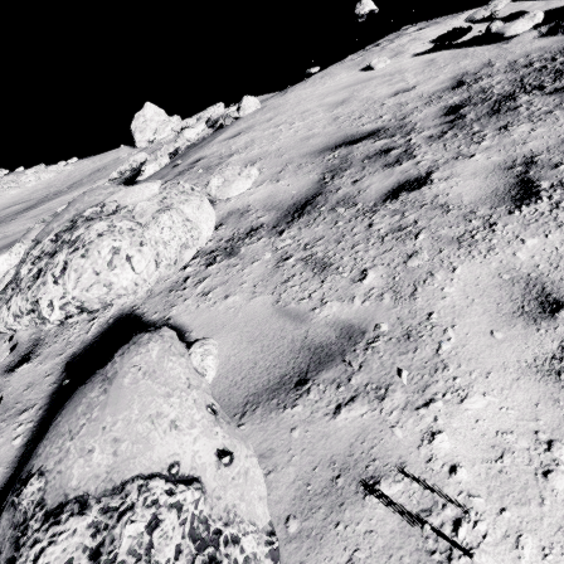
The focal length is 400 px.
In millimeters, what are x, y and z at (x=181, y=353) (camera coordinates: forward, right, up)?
(2265, -557, -382)

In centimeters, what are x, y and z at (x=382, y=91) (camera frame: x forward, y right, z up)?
(759, 195, 375)

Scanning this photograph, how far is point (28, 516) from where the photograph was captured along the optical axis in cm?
176

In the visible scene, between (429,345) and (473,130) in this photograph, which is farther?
(473,130)

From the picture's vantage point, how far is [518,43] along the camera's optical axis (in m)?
7.30

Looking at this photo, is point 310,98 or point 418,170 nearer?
point 418,170

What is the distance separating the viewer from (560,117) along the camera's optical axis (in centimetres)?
415

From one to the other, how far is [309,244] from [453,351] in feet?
5.95

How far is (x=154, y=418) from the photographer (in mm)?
1901

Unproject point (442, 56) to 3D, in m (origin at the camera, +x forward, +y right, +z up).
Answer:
(8.65, 3.58, 5.07)

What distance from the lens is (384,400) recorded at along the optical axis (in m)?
2.03

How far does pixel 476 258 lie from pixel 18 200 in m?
32.7

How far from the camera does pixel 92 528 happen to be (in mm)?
1578

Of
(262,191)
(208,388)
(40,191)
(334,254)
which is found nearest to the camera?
(208,388)

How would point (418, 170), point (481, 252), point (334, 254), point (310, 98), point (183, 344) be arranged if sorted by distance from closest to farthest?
1. point (183, 344)
2. point (481, 252)
3. point (334, 254)
4. point (418, 170)
5. point (310, 98)

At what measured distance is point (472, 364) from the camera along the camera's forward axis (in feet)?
6.64

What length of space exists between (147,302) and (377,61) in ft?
30.3

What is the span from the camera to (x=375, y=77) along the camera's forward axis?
8.84 meters

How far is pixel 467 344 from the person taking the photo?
2.13 m

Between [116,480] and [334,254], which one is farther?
[334,254]

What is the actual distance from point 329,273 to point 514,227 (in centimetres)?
134

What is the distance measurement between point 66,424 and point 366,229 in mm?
2614

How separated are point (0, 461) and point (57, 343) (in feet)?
4.25
